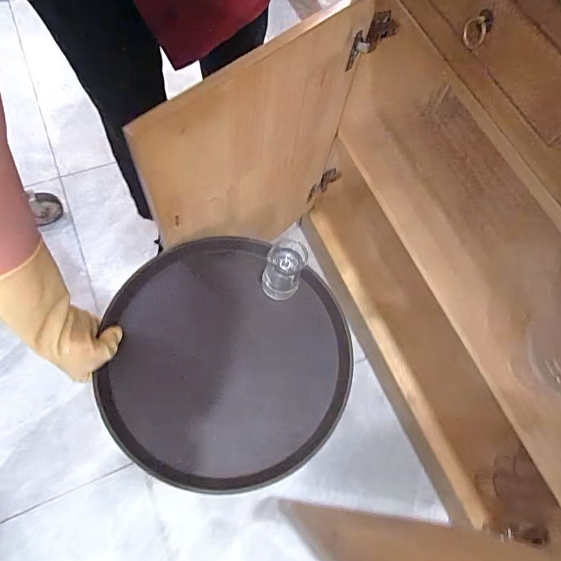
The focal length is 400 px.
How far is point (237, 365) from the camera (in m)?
0.539
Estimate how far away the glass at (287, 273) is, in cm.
55.8
